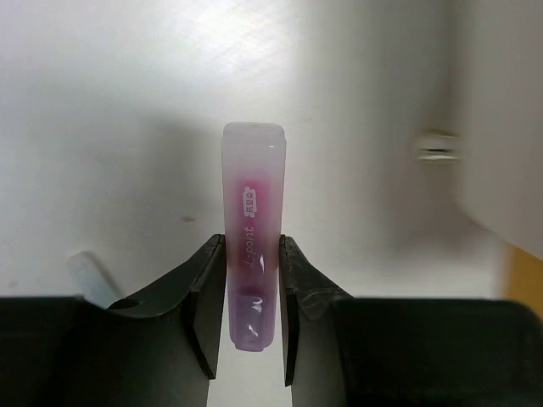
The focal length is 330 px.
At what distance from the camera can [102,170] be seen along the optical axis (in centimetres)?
20.3

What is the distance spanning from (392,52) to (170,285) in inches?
8.12

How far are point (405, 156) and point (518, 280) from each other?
0.389 ft

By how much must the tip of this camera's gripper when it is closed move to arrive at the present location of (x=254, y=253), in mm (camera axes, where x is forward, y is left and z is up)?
(-9, -1, -3)

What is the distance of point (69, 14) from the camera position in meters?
0.172

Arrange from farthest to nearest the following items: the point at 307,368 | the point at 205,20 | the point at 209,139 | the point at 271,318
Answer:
the point at 209,139 > the point at 205,20 > the point at 271,318 > the point at 307,368

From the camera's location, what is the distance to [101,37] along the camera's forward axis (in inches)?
7.04

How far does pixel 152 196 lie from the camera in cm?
21.5

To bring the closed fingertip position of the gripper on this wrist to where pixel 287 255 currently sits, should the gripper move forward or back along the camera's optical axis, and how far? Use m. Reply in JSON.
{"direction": "back", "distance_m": 0.034}

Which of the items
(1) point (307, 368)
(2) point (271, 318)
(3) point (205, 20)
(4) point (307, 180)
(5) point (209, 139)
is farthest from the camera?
(4) point (307, 180)

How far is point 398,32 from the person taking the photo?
0.212 meters

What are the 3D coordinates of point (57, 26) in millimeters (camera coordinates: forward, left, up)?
(173, 109, 95)

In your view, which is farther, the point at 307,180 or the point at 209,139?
the point at 307,180

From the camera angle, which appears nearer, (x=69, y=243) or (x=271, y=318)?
(x=271, y=318)

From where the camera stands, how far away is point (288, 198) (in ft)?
0.777

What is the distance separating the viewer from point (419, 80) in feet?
0.742

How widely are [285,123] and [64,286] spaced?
0.184 m

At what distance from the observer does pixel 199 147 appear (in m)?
0.211

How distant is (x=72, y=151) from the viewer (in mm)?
196

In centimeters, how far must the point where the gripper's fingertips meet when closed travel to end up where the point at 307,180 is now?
9.9

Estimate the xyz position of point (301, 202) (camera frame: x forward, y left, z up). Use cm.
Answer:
(24.0, -2.6, 0.3)

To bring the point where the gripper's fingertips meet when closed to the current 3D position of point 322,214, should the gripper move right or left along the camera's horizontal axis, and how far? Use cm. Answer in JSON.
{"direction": "right", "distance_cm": 4.8}

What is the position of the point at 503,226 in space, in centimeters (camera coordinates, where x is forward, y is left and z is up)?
(14.7, -10.6, -0.9)

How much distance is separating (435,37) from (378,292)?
19.8cm

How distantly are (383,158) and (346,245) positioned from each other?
0.237 ft

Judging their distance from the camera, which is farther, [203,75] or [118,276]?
[118,276]

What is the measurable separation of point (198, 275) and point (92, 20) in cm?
16.0
